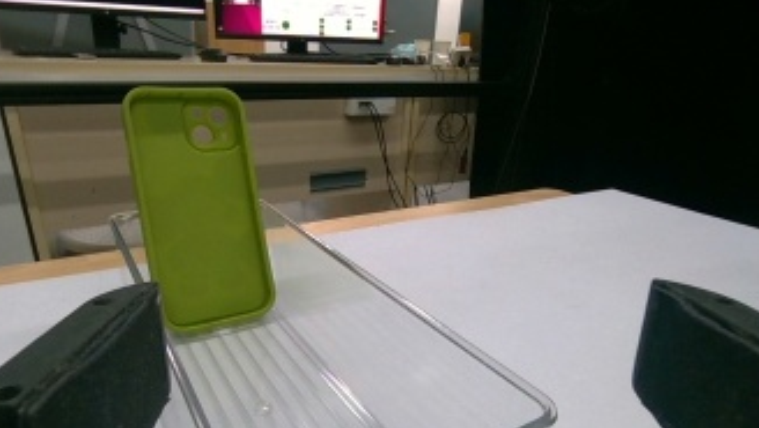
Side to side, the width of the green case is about 2.9 in.
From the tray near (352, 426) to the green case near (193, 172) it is 7.5 in.
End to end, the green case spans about 6.0 in.
